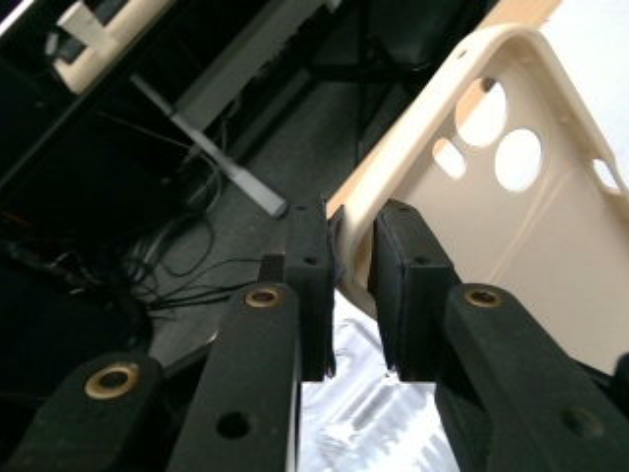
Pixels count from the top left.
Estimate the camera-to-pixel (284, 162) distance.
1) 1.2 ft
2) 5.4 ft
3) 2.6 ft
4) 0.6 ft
2) 5.4 ft
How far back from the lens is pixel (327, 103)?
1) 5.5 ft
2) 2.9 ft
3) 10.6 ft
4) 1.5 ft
1) 5.5 ft
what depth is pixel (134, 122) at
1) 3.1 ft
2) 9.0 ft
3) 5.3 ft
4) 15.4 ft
3) 5.3 ft
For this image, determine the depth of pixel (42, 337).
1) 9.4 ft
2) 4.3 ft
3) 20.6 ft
2) 4.3 ft
